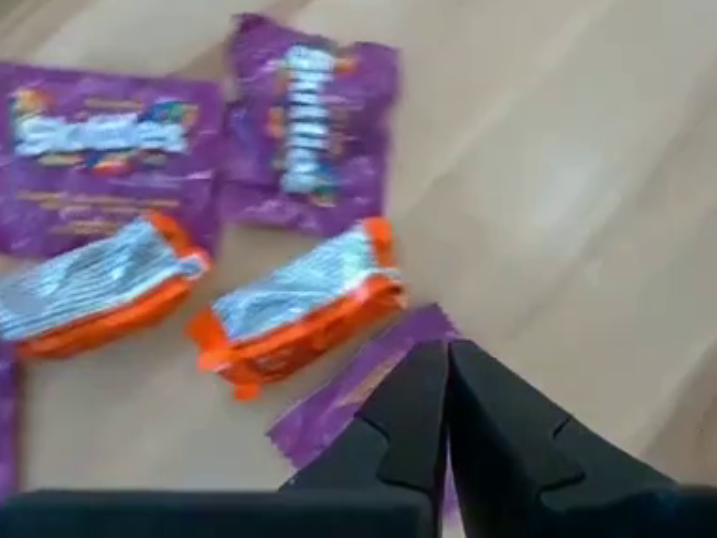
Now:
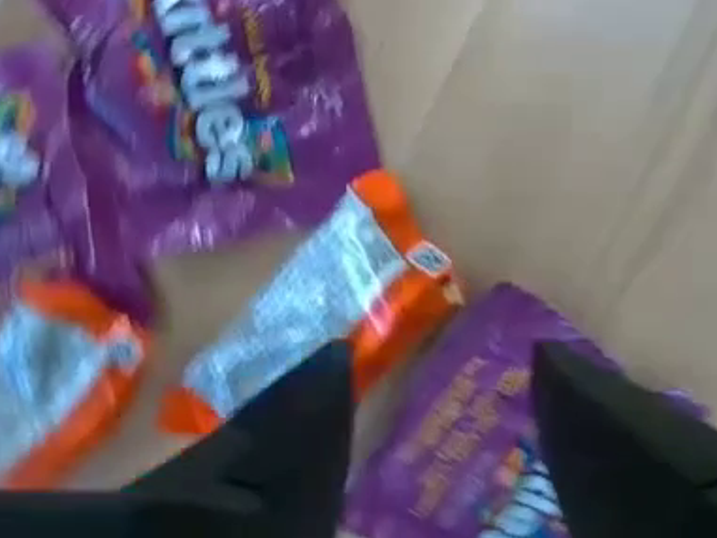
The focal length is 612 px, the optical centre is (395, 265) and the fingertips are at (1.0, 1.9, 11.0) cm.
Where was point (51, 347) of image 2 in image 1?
[147, 254]
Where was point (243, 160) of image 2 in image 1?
[306, 184]
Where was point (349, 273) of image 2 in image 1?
[346, 266]
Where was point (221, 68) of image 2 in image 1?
[316, 130]
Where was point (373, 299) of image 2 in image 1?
[356, 283]
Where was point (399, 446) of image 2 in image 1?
[335, 395]
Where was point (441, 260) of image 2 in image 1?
[400, 279]
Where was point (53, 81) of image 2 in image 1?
[218, 104]
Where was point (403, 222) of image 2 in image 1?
[385, 250]
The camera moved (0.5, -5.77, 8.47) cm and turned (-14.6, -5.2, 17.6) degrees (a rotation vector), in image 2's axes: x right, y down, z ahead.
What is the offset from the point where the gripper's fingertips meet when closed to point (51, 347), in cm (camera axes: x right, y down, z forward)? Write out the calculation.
Same point in image 1: (147, 254)
Lens distortion: small
Without the rotation = (147, 254) rotated by (14.6, 5.2, -17.6) degrees = (189, 167)
Shift in y = 167 - 347 = -180 px
Pixels from centre = 167 - 265 = -98 px
Depth = (focal length · move down - pixels from centre · move ahead) / shift = (612 · (-5.77) - (-98) · 8.47) / (-180) = (-3531.24 - (-830.06)) / (-180) = -2701.18 / (-180) = 15.0 cm
Right of the camera = (x - centre x) · depth / focal length = (51 - 395) · 15.0 / 612 = -8.4 cm
Down from the camera = (y - centre y) · depth / focal length = (347 - 265) · 15.0 / 612 = 2.0 cm
Offset = (right, down, depth) - fingertips = (-8.4, 2.0, 15.0) - (1.0, 1.9, 11.0) = (-9.4, 0.1, 4.0) cm
Between the fingers? no
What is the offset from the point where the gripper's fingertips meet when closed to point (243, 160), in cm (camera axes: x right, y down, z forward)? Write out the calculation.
Same point in image 1: (306, 184)
Lens distortion: small
Without the rotation = (306, 184) rotated by (14.6, 5.2, -17.6) degrees = (312, 45)
Shift in y = 45 - 160 = -115 px
Pixels from centre = 45 - 265 = -220 px
Depth = (focal length · move down - pixels from centre · move ahead) / shift = (612 · (-5.77) - (-220) · 8.47) / (-115) = (-3531.24 - (-1863.4)) / (-115) = -1667.84 / (-115) = 14.5 cm
Right of the camera = (x - centre x) · depth / focal length = (243 - 395) · 14.5 / 612 = -3.6 cm
Down from the camera = (y - centre y) · depth / focal length = (160 - 265) · 14.5 / 612 = -2.5 cm
Offset = (right, down, depth) - fingertips = (-3.6, -2.5, 14.5) - (1.0, 1.9, 11.0) = (-4.6, -4.4, 3.5) cm
Between the fingers? no
